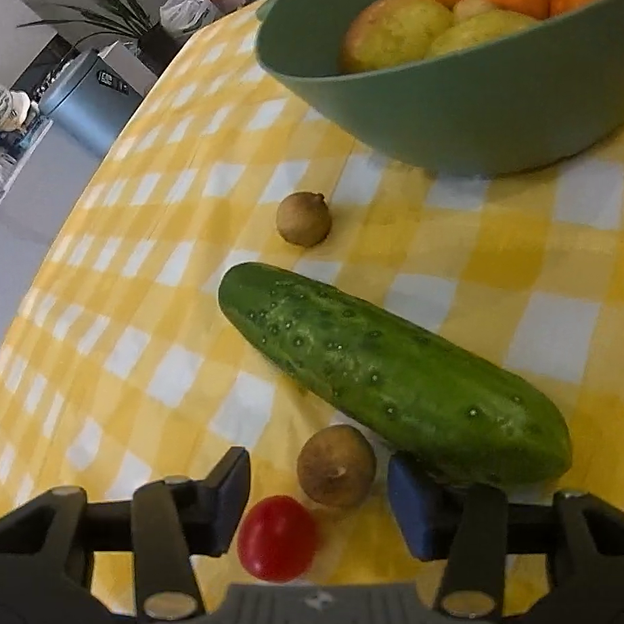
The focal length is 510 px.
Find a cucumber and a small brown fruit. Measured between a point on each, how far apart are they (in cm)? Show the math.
Cucumber: pixel (389, 375), depth ≈ 14.4 cm
Small brown fruit: pixel (303, 219), depth ≈ 22.6 cm
Gap across the image ≈ 7.0 cm
Depth gap = 22.6 − 14.4 = 8.2 cm
Total distance = √(gap across the image² + depth gap²) = √(7.0² + 8.2²) = 10.8 cm
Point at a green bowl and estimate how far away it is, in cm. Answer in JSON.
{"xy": [469, 105], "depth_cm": 14.1}
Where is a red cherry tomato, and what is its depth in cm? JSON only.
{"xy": [275, 538], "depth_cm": 15.9}
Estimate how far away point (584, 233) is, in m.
0.16
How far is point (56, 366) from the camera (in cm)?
34.0
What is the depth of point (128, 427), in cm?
25.7
